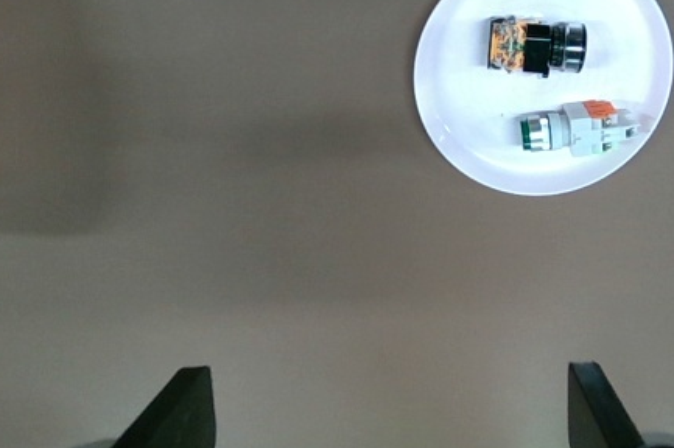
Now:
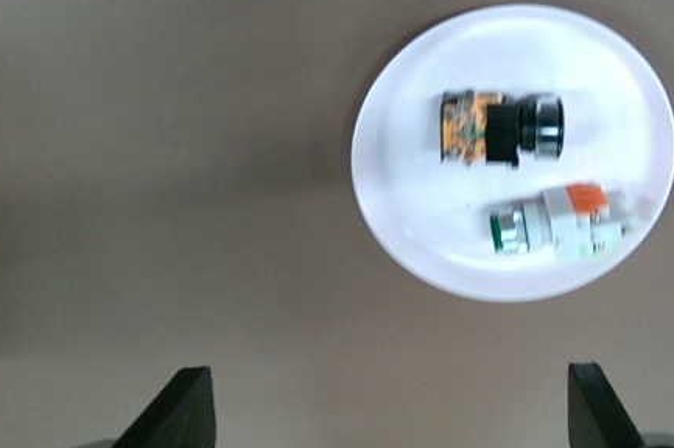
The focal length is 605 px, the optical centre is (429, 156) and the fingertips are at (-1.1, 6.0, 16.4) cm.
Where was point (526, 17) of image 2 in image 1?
out of view
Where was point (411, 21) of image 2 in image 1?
out of view
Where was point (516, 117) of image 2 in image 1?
[549, 37]
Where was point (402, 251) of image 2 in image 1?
[445, 148]
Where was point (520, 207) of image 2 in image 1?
[545, 115]
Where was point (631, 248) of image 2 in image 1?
[632, 153]
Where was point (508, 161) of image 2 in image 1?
[540, 72]
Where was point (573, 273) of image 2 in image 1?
[585, 173]
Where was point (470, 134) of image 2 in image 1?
[512, 47]
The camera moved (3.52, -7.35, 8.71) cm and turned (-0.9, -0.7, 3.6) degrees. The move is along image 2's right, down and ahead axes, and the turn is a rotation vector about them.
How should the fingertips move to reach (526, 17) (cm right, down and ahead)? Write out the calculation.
Same point in image 1: out of view, so can't triangulate
Estimated depth ≈ 32.4 cm
Right of the camera = (x - centre x) × depth / focal length = (526 - 429) × 32.4 / 605 = 5.2 cm
Down from the camera = (y - centre y) × depth / focal length = (17 - 156) × 32.4 / 605 = -7.4 cm
From the fingertips = (right, down, depth) - fingertips = (5.2, -7.4, 32.4) - (-1.1, 6.0, 16.4) = (6.3, -13.4, 16.0) cm
If I closed now, would that point be between the fingertips? no
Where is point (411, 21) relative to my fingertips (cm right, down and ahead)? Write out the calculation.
Same point in image 1: out of view, so can't triangulate
Estimated depth ≈ 33.4 cm
Right of the camera = (x - centre x) × depth / focal length = (411 - 429) × 33.4 / 605 = -1.0 cm
Down from the camera = (y - centre y) × depth / focal length = (21 - 156) × 33.4 / 605 = -7.5 cm
From the fingertips = (right, down, depth) - fingertips = (-1.0, -7.5, 33.4) - (-1.1, 6.0, 16.4) = (0.1, -13.5, 17.0) cm
If I closed now, would that point be between the fingertips? no
